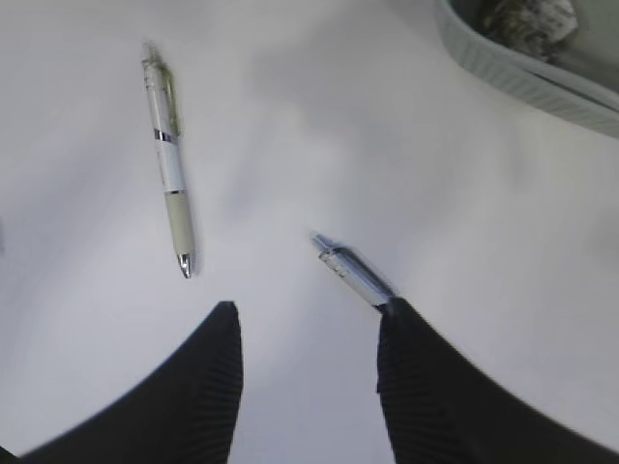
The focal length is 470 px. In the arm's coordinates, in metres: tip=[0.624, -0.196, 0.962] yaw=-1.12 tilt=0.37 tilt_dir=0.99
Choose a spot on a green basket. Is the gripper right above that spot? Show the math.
Green basket: pixel (522, 72)
Spot straight below the gripper: (355, 223)
Gap right in the picture ~ 0.071 m
Gap up in the picture ~ 0.072 m
Picture right, in the arm's axes = (cos(yaw), sin(yaw)) = (cos(-1.12), sin(-1.12)) = (0.436, -0.900)
Picture up, in the arm's axes = (-sin(yaw), cos(yaw)) = (0.900, 0.436)
Move = gap right * picture right + gap up * picture up = 0.071 * (0.436, -0.900) + 0.072 * (0.900, 0.436) = (0.096, -0.033) m
Goal = tip + move = (0.624, -0.196) + (0.096, -0.033) = (0.720, -0.229) m
Distance to move = sqrt(0.096**2 + (-0.033)**2) = 0.102 m
Lined up (within 0.02 m)? 0.102 >= 0.02, so no
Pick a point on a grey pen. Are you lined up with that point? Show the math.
Grey pen: pixel (353, 274)
Spot straight below the gripper: (355, 223)
Gap right in the picture ~ -0.001 m
Gap up in the picture ~ -0.029 m
Picture right, in the arm's axes = (cos(yaw), sin(yaw)) = (cos(-1.12), sin(-1.12)) = (0.436, -0.900)
Picture up, in the arm's axes = (-sin(yaw), cos(yaw)) = (0.900, 0.436)
Move = gap right * picture right + gap up * picture up = -0.001 * (0.436, -0.900) + (-0.029) * (0.900, 0.436) = (-0.027, -0.012) m
Goal = tip + move = (0.624, -0.196) + (-0.027, -0.012) = (0.597, -0.208) m
Distance to move = sqrt((-0.027)**2 + (-0.012)**2) = 0.030 m
Lined up (within 0.02 m)? 0.030 >= 0.02, so no
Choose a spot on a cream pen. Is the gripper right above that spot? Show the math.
Cream pen: pixel (166, 159)
Spot straight below the gripper: (355, 223)
Gap right in the picture ~ -0.118 m
Gap up in the picture ~ 0.038 m
Picture right, in the arm's axes = (cos(yaw), sin(yaw)) = (cos(-1.12), sin(-1.12)) = (0.436, -0.900)
Picture up, in the arm's axes = (-sin(yaw), cos(yaw)) = (0.900, 0.436)
Move = gap right * picture right + gap up * picture up = -0.118 * (0.436, -0.900) + 0.038 * (0.900, 0.436) = (-0.017, 0.123) m
Goal = tip + move = (0.624, -0.196) + (-0.017, 0.123) = (0.607, -0.073) m
Distance to move = sqrt((-0.017)**2 + 0.123**2) = 0.124 m
Lined up (within 0.02 m)? 0.124 >= 0.02, so no
